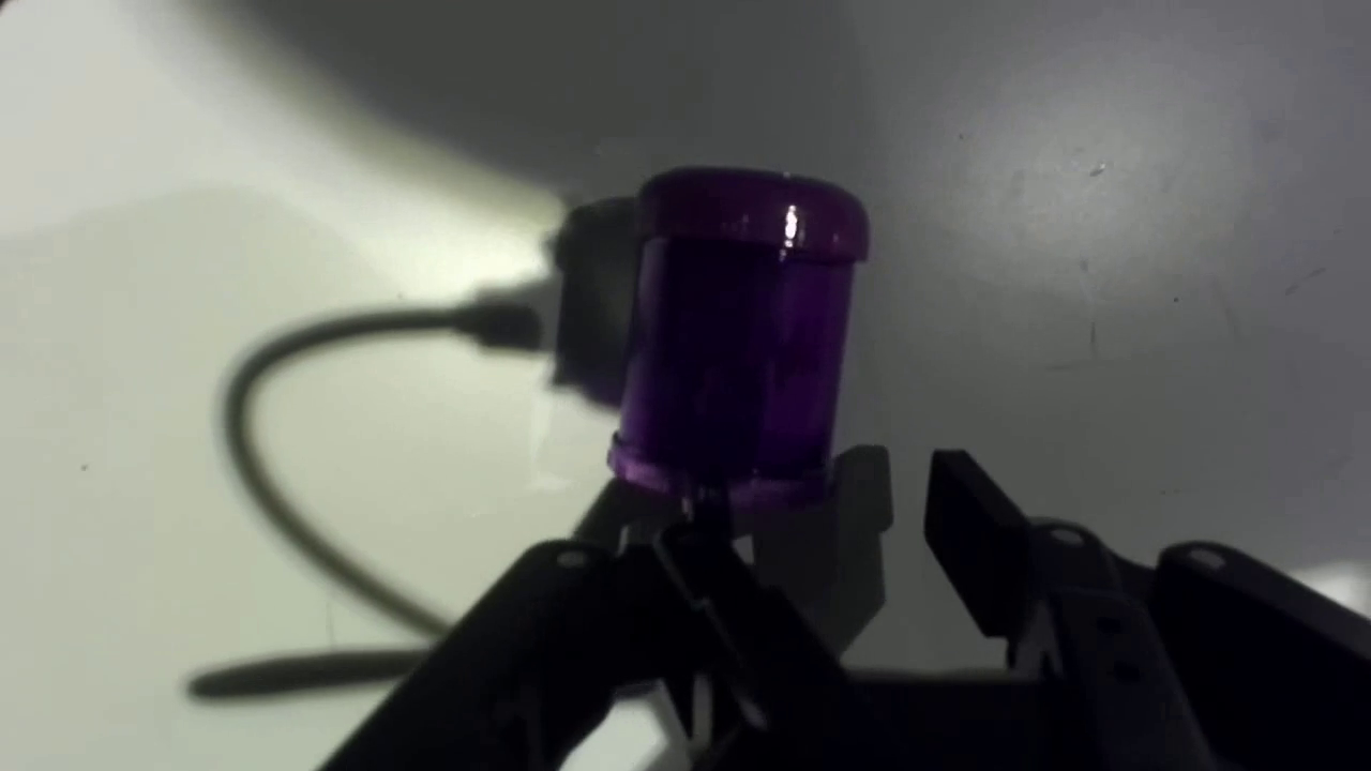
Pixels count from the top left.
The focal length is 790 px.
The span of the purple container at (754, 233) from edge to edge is 3.9 centimeters.
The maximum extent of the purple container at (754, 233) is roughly 5.5 centimeters.
